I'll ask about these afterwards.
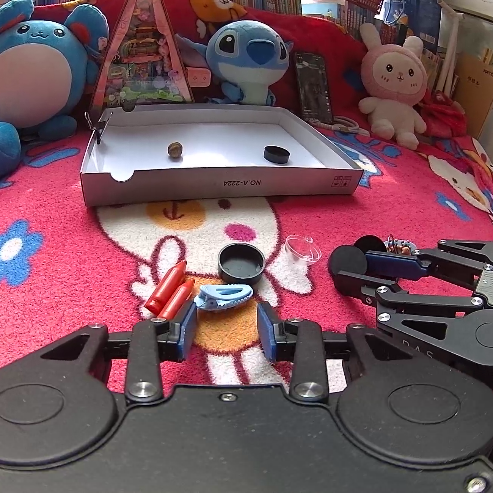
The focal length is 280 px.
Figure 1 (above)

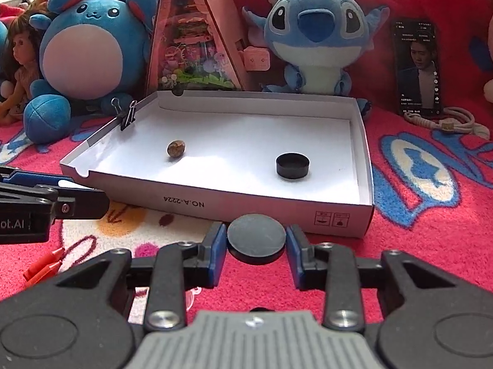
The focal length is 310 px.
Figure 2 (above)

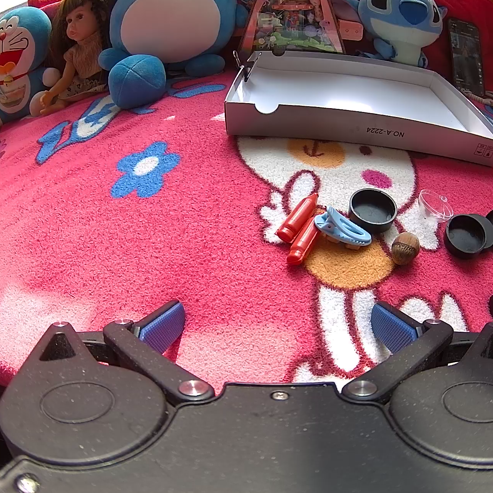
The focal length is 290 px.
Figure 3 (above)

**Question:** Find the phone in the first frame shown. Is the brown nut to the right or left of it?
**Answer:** left

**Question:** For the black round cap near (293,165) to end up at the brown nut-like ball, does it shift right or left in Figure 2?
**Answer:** left

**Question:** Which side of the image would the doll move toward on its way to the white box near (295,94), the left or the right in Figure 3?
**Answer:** right

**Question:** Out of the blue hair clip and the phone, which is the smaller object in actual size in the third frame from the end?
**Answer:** blue hair clip

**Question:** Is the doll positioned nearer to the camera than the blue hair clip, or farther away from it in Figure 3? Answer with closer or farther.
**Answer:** farther

